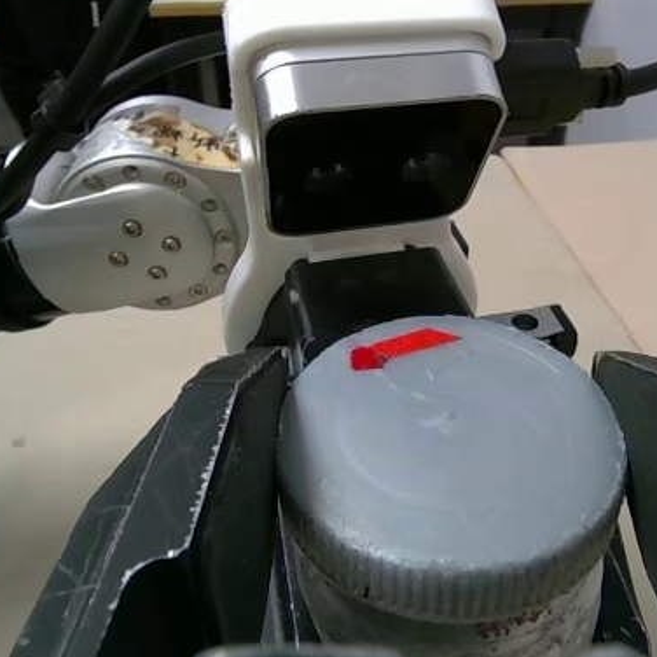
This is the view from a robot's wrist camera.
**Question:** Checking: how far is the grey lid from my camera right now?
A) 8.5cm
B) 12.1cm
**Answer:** A)

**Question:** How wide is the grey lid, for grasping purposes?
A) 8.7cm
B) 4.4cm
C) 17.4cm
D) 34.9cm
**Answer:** B)

